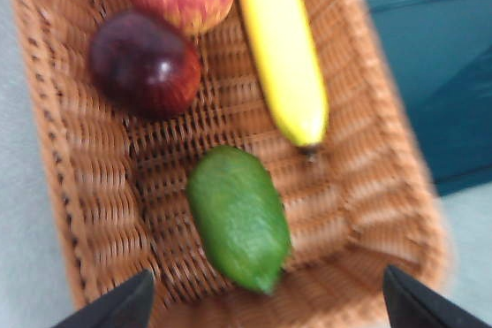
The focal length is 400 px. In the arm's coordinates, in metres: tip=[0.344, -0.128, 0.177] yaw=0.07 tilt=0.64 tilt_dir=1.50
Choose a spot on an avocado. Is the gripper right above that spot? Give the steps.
Avocado: at (238, 220)
Going straight down, the gripper lands at: (252, 286)
Error right in the picture: about -0.009 m
Error up in the picture: about 0.034 m
Picture right, in the arm's axes = (cos(yaw), sin(yaw)) = (cos(0.07), sin(0.07)) = (0.998, 0.070)
Picture up, in the arm's axes = (-sin(yaw), cos(yaw)) = (-0.070, 0.998)
Move = error right * picture right + error up * picture up = -0.009 * (0.998, 0.070) + 0.034 * (-0.070, 0.998) = (-0.011, 0.033) m
Goal = tip + move = (0.344, -0.128) + (-0.011, 0.033) = (0.333, -0.095) m
Distance to move = sqrt((-0.011)^2 + 0.033^2) = 0.035 m
Lined up (within 0.02 m)? 0.035 >= 0.02, so no
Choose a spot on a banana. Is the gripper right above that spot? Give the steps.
Banana: at (281, 58)
Going straight down, the gripper lands at: (252, 286)
Error right in the picture: about 0.017 m
Error up in the picture: about 0.139 m
Picture right, in the arm's axes = (cos(yaw), sin(yaw)) = (cos(0.07), sin(0.07)) = (0.998, 0.070)
Picture up, in the arm's axes = (-sin(yaw), cos(yaw)) = (-0.070, 0.998)
Move = error right * picture right + error up * picture up = 0.017 * (0.998, 0.070) + 0.139 * (-0.070, 0.998) = (0.007, 0.140) m
Goal = tip + move = (0.344, -0.128) + (0.007, 0.140) = (0.351, 0.012) m
Distance to move = sqrt(0.007^2 + 0.140^2) = 0.140 m
Lined up (within 0.02 m)? 0.140 >= 0.02, so no
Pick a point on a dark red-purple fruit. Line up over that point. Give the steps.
Dark red-purple fruit: at (144, 63)
Going straight down, the gripper lands at: (252, 286)
Error right in the picture: about -0.061 m
Error up in the picture: about 0.118 m
Picture right, in the arm's axes = (cos(yaw), sin(yaw)) = (cos(0.07), sin(0.07)) = (0.998, 0.070)
Picture up, in the arm's axes = (-sin(yaw), cos(yaw)) = (-0.070, 0.998)
Move = error right * picture right + error up * picture up = -0.061 * (0.998, 0.070) + 0.118 * (-0.070, 0.998) = (-0.069, 0.113) m
Goal = tip + move = (0.344, -0.128) + (-0.069, 0.113) = (0.275, -0.015) m
Distance to move = sqrt((-0.069)^2 + 0.113^2) = 0.132 m
Lined up before the move (within 0.02 m)? 0.132 >= 0.02, so no
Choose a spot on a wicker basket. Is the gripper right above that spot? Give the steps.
Wicker basket: at (70, 192)
Going straight down, the gripper lands at: (252, 286)
Error right in the picture: about -0.095 m
Error up in the picture: about 0.047 m
Picture right, in the arm's axes = (cos(yaw), sin(yaw)) = (cos(0.07), sin(0.07)) = (0.998, 0.070)
Picture up, in the arm's axes = (-sin(yaw), cos(yaw)) = (-0.070, 0.998)
Move = error right * picture right + error up * picture up = -0.095 * (0.998, 0.070) + 0.047 * (-0.070, 0.998) = (-0.098, 0.040) m
Goal = tip + move = (0.344, -0.128) + (-0.098, 0.040) = (0.246, -0.088) m
Distance to move = sqrt((-0.098)^2 + 0.040^2) = 0.106 m
Lined up (within 0.02 m)? 0.106 >= 0.02, so no
